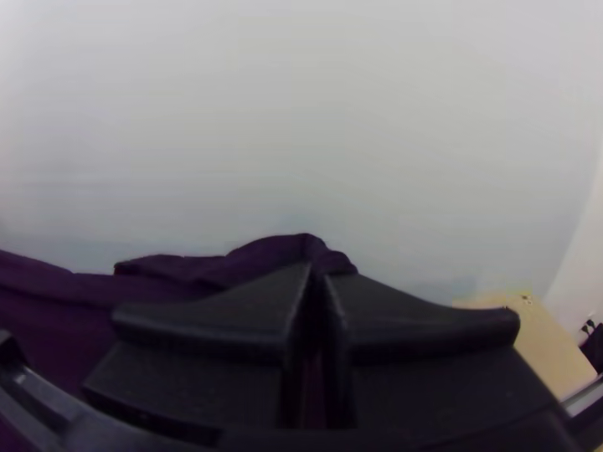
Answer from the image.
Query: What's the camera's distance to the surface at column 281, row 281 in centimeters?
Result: around 7.5 centimeters
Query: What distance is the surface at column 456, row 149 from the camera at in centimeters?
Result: around 31.7 centimeters
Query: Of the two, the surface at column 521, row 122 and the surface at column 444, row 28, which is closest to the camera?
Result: the surface at column 444, row 28
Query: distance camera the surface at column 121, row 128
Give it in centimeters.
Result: around 26.8 centimeters
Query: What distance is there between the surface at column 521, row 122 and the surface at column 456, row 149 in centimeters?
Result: around 12.8 centimeters
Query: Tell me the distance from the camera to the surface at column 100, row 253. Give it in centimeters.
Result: around 34.4 centimeters
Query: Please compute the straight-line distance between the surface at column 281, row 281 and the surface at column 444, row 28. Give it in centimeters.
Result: around 33.6 centimeters
